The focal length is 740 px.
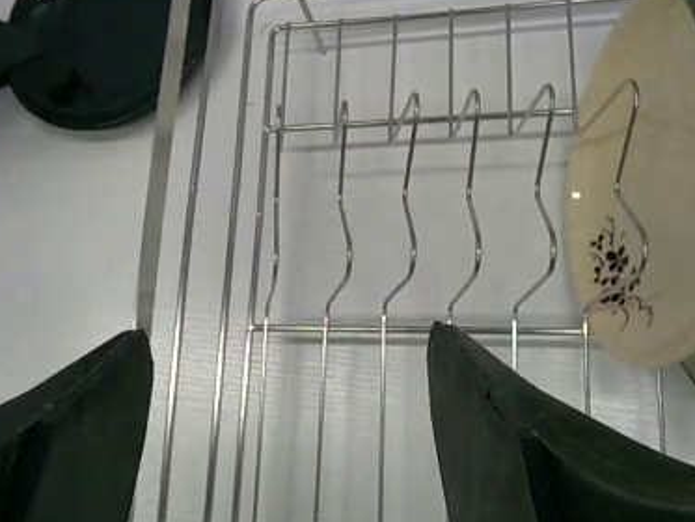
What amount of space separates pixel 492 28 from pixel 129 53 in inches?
8.74

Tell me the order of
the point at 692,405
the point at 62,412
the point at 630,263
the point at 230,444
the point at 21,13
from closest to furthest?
1. the point at 62,412
2. the point at 630,263
3. the point at 692,405
4. the point at 230,444
5. the point at 21,13

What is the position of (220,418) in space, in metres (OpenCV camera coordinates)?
(-0.067, 0.083, 0.388)

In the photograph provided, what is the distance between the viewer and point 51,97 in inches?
17.94

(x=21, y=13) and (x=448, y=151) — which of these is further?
(x=21, y=13)

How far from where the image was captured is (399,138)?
1.323 feet

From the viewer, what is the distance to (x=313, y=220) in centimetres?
40.3

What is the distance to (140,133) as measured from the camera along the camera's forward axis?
1.454ft

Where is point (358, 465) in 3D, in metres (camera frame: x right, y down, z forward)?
(0.005, 0.100, 0.364)

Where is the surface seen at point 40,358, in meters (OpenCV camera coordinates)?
(-0.179, 0.057, 0.420)

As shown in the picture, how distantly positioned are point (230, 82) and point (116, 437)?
0.346 m

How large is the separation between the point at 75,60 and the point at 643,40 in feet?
1.114

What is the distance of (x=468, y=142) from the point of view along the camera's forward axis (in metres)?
0.394

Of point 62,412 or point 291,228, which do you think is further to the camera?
point 291,228

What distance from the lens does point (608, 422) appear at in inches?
13.52

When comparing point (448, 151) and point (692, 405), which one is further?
point (448, 151)

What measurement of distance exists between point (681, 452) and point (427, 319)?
0.421ft

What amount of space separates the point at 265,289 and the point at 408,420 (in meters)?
0.103

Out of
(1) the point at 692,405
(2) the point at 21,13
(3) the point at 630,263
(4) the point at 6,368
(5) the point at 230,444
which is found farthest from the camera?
(2) the point at 21,13

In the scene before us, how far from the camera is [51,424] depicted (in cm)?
9.4

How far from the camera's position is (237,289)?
1.323 feet

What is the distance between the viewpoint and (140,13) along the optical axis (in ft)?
1.505

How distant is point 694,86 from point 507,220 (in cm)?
13.2
